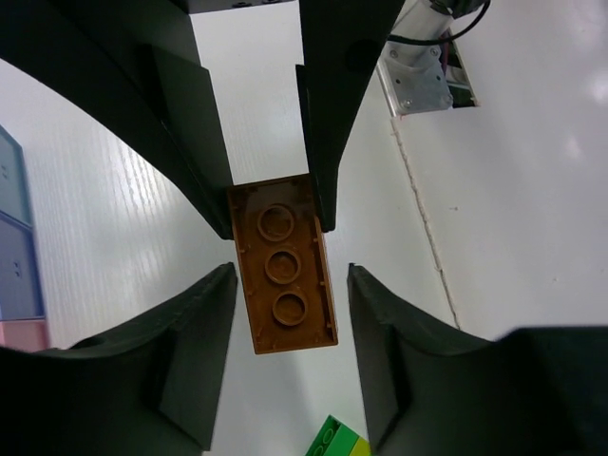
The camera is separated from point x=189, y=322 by 9.1 cm.
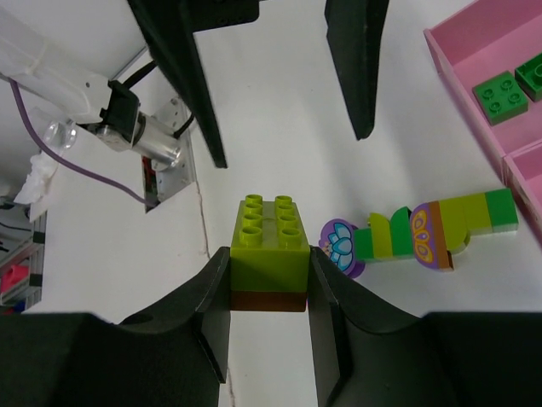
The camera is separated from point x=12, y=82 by 40.4 cm.
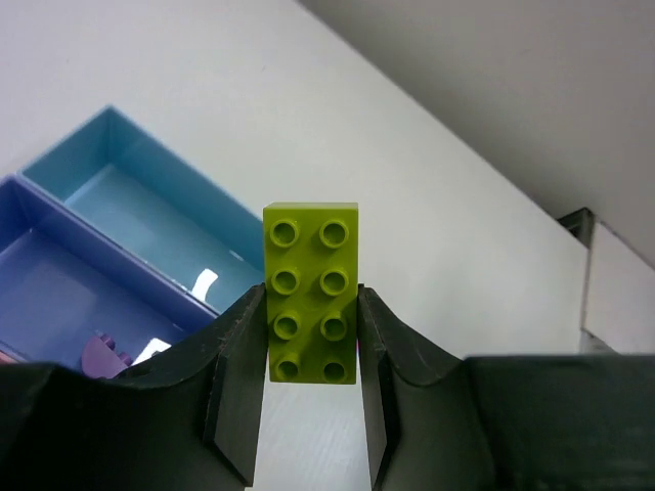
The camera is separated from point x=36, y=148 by 29.9 cm.
